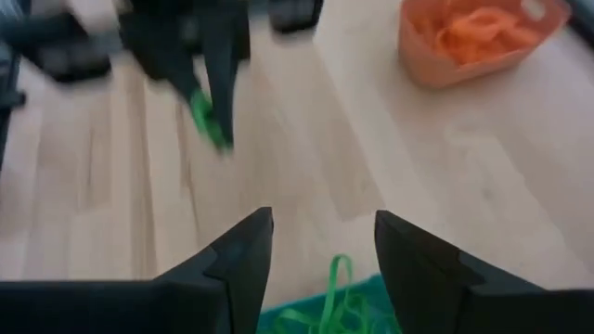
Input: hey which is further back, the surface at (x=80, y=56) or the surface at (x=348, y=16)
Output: surface at (x=348, y=16)
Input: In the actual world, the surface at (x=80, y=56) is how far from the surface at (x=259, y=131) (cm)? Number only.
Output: 19.4
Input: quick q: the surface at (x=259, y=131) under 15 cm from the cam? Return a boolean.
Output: false
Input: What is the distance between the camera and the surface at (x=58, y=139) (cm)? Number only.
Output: 37.8
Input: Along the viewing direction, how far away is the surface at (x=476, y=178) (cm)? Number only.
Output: 30.2
